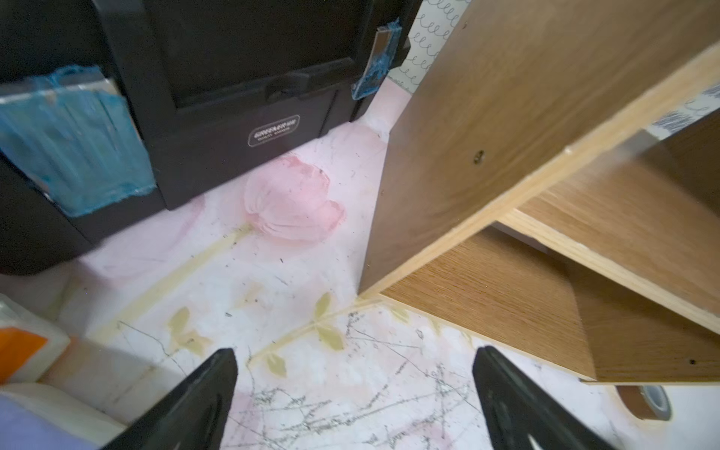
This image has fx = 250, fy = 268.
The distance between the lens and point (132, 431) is six centimetres.
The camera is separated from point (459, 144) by seventeen centimetres.
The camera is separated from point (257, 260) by twenty-four centimetres.
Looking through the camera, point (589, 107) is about nine centimetres away.
